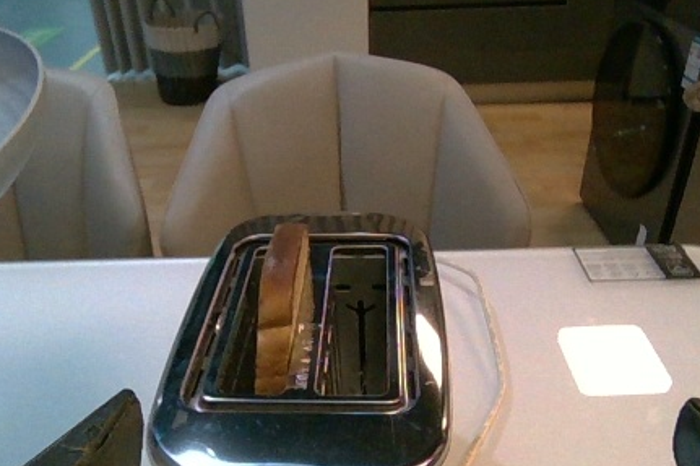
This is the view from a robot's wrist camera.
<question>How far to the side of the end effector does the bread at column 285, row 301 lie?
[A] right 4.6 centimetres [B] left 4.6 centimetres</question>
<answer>B</answer>
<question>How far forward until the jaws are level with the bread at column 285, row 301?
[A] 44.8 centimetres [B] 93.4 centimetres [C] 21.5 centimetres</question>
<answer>C</answer>
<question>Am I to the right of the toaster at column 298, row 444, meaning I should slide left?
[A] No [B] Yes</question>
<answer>B</answer>
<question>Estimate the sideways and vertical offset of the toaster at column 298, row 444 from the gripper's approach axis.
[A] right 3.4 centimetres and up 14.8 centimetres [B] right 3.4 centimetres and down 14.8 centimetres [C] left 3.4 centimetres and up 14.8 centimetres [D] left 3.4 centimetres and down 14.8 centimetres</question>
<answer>D</answer>
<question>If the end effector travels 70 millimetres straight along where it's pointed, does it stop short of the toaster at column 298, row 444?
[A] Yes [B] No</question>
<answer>A</answer>
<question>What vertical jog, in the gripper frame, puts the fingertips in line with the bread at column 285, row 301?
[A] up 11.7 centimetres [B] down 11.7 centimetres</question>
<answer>B</answer>
